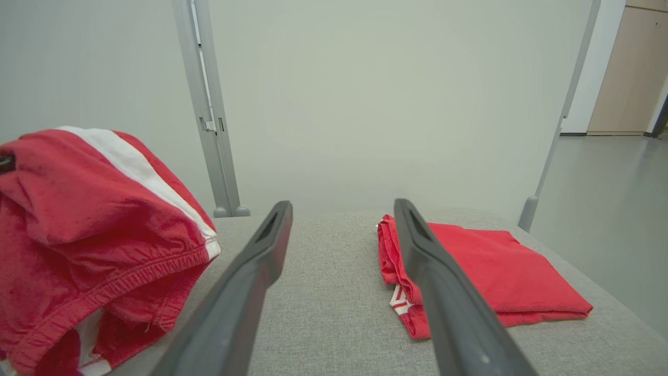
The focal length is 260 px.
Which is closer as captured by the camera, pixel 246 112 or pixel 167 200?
pixel 167 200

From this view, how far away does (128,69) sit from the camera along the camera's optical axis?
2.026 feet

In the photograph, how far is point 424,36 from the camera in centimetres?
62.1

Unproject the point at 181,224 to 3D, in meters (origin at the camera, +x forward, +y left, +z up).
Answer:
(0.211, 0.125, -0.030)

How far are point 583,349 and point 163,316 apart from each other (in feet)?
1.273

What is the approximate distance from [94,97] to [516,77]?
1100mm

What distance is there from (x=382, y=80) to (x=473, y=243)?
480 millimetres

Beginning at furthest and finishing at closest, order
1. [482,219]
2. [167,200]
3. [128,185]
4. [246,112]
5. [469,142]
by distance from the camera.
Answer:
[469,142], [246,112], [482,219], [167,200], [128,185]

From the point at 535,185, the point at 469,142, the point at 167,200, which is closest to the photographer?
the point at 167,200

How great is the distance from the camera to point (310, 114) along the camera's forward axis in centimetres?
68.0

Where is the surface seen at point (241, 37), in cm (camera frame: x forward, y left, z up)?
(60.3, 21.8, 35.6)

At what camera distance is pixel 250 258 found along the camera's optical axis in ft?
0.263

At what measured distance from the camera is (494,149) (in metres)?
0.744

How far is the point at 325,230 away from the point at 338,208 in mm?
372

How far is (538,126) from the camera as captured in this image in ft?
2.375

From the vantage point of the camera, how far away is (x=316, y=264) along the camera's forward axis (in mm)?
333

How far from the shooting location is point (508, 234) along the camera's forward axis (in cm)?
37.6

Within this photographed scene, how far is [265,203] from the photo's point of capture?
77.2cm

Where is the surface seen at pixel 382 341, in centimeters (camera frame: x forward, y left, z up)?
(24.0, -4.5, -14.4)

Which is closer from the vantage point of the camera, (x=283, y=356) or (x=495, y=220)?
(x=283, y=356)

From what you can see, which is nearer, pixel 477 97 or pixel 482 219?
pixel 482 219

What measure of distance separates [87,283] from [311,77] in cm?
59.4

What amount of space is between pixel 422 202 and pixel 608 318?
0.540m
